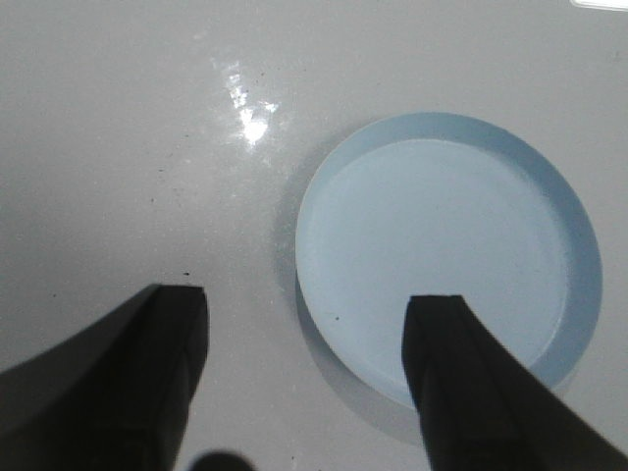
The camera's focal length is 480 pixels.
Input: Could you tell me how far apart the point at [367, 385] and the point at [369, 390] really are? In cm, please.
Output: The estimated distance from the point at [369, 390] to the point at [367, 385] is 0.3cm.
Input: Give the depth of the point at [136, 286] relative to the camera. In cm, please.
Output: In camera coordinates, the point at [136, 286] has a depth of 28.9cm.
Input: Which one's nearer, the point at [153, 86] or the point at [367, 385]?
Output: Depth-wise, of the point at [153, 86] and the point at [367, 385], the nearer is the point at [367, 385].
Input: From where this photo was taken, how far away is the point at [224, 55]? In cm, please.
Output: The picture puts the point at [224, 55] at a depth of 35.1cm.
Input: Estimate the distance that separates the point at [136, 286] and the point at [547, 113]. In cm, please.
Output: Measured in 3D, the distance from the point at [136, 286] to the point at [547, 113] is 30.3cm.
